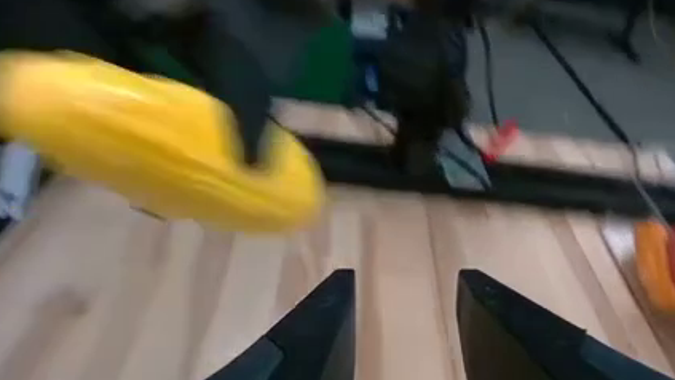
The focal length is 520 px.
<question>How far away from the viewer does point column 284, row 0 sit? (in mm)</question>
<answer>~177 mm</answer>
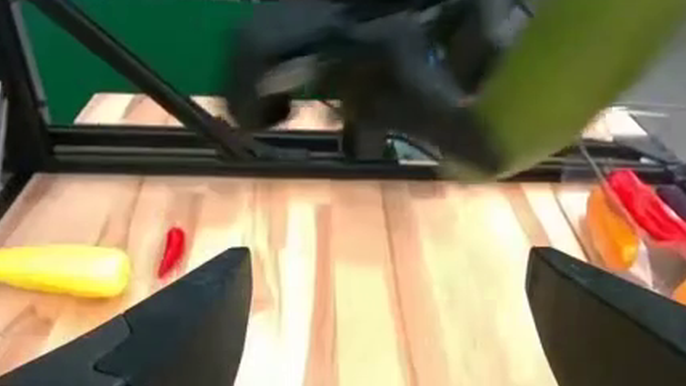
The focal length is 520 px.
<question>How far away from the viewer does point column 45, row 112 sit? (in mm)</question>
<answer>~558 mm</answer>
